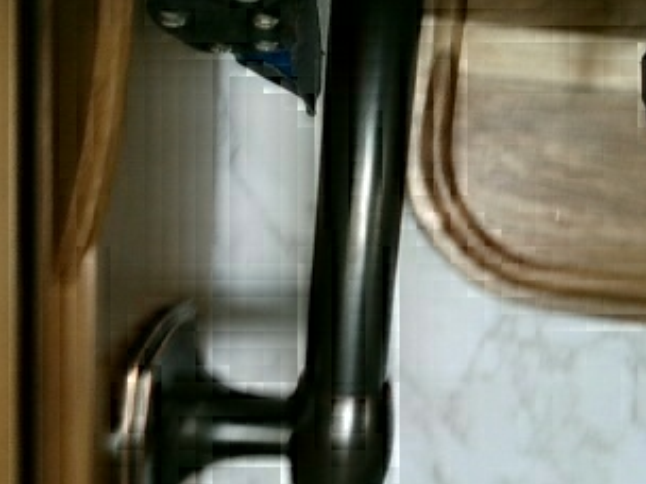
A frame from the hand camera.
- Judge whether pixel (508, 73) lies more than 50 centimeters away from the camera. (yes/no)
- No.
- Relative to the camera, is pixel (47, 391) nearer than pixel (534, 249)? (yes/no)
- Yes.
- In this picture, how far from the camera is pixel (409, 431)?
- It's 24.6 centimeters away.
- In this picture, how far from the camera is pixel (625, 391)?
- It's about 23.8 centimeters away.
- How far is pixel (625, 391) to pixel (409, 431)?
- Around 8.1 centimeters, point to point.
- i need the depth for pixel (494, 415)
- It's 24.3 centimeters away.
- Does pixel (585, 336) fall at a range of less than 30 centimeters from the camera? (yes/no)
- Yes.
